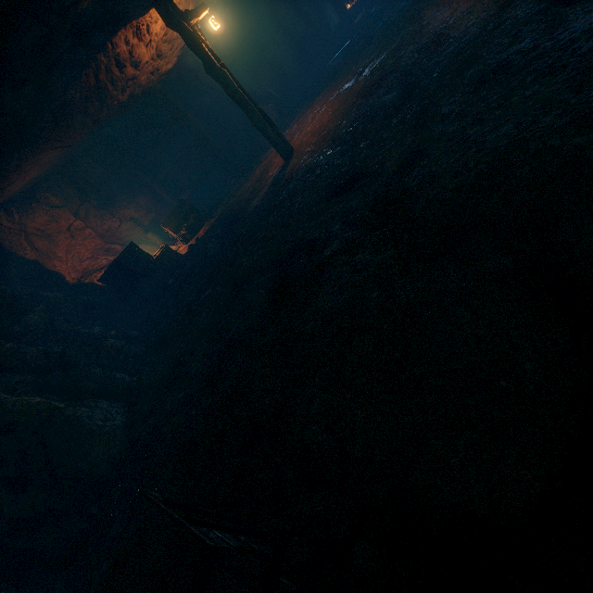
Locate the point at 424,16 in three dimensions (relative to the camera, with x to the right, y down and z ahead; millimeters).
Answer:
(3292, -7190, 7605)

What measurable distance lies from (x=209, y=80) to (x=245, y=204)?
7.69m

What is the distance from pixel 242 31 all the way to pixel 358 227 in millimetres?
14411

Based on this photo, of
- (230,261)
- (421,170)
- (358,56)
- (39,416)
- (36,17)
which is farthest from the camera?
(358,56)

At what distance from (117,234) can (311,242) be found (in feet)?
44.0

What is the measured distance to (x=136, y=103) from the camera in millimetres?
10367

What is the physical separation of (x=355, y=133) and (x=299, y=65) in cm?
1315

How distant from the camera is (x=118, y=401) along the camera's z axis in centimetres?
610

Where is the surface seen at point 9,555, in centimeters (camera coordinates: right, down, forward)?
(-392, 354, 405)

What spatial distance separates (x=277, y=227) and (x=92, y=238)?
1133 centimetres

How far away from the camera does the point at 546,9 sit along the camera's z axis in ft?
13.3

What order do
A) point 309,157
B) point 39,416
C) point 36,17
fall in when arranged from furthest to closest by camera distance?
point 309,157 > point 39,416 > point 36,17

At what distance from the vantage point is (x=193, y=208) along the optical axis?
1266 cm

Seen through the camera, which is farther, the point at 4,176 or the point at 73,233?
the point at 73,233

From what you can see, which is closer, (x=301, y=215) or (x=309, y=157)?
(x=301, y=215)

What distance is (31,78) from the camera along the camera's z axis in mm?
4957

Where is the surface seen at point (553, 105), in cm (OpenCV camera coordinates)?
(257, -191, 296)

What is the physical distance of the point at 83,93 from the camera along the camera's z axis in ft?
23.7

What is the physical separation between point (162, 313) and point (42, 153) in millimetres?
5263

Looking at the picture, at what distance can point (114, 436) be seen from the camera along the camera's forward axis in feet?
16.0

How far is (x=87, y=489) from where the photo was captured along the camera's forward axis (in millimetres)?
4379

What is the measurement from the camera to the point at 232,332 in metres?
4.62

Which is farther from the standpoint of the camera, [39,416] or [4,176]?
[4,176]
